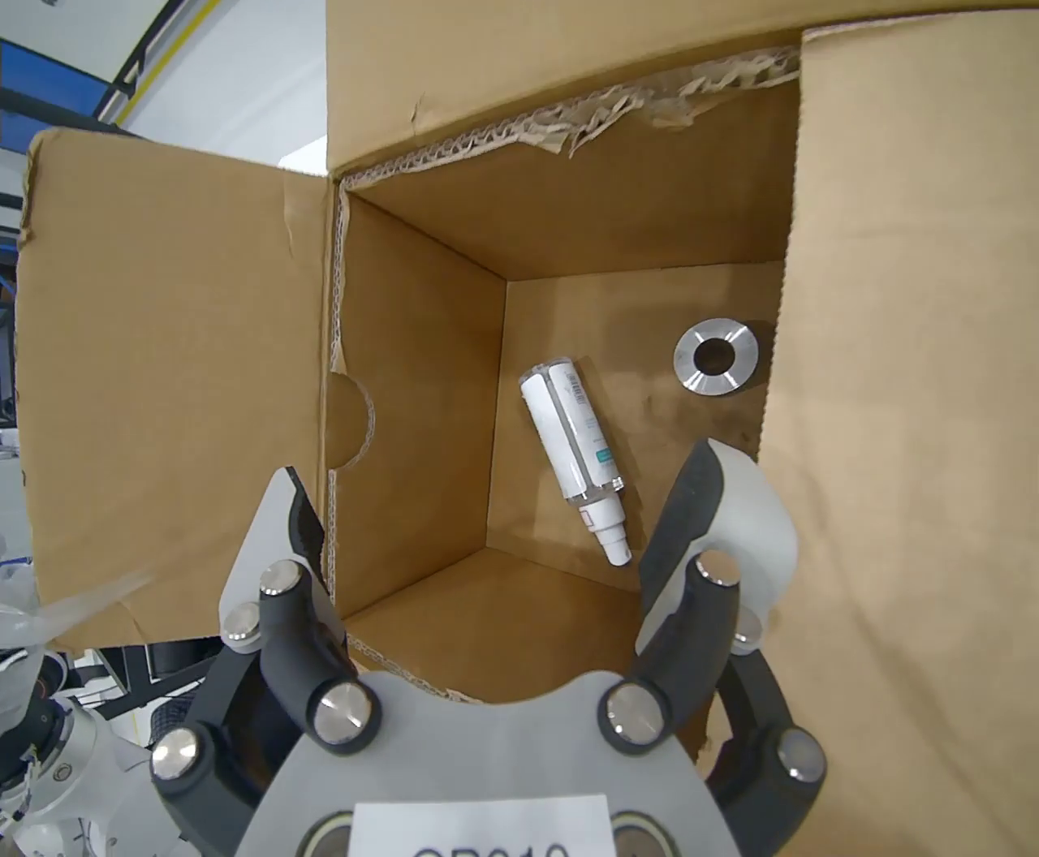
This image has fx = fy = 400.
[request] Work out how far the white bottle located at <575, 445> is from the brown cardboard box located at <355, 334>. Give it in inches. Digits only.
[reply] 5.7
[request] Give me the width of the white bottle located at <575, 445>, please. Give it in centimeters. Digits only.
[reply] 3.8
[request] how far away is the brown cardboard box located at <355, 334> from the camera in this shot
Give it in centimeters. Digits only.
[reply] 21.6
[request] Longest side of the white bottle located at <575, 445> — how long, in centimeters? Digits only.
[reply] 13.9
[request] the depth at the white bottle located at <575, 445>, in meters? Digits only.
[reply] 0.253
